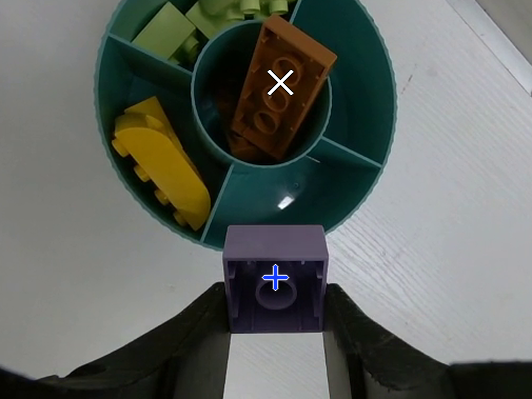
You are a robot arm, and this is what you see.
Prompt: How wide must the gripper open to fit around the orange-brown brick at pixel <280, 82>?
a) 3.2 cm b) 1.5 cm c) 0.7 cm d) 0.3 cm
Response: a

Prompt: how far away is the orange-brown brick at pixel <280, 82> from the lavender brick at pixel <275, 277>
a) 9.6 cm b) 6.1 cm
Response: a

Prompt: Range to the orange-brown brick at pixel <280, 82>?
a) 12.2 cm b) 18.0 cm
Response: b

